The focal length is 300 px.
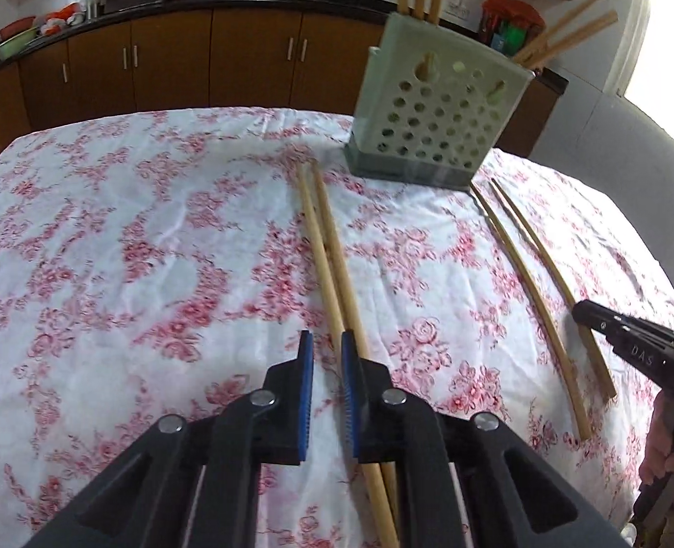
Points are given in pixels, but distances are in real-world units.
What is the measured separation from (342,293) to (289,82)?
1.33 metres

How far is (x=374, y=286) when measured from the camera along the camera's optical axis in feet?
0.59

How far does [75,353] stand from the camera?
0.11m

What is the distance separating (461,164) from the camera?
0.26 m

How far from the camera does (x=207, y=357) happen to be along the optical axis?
13.2 cm

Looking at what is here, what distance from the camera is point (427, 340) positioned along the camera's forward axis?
0.16m

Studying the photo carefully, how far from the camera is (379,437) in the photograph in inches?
2.67

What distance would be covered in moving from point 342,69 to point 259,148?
47.26 inches

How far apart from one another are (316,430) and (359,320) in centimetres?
6.3

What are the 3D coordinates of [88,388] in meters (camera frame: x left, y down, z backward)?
(0.121, 0.058, -0.102)

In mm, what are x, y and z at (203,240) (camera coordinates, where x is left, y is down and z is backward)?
(83, -21, -175)

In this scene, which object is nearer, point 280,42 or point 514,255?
point 514,255

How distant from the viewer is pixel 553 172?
0.44 metres

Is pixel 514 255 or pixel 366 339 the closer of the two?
pixel 366 339

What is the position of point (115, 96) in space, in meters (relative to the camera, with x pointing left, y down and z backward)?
(1.046, -0.842, -0.951)

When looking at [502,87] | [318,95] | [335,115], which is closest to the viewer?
[502,87]

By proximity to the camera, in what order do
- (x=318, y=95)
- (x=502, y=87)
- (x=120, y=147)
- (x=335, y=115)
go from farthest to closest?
(x=318, y=95) → (x=335, y=115) → (x=120, y=147) → (x=502, y=87)

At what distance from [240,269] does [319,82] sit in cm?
133.1

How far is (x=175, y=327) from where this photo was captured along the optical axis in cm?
13.6

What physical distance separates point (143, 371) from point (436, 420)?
129mm

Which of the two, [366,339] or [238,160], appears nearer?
[366,339]

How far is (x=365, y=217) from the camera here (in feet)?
0.72

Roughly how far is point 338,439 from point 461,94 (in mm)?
250
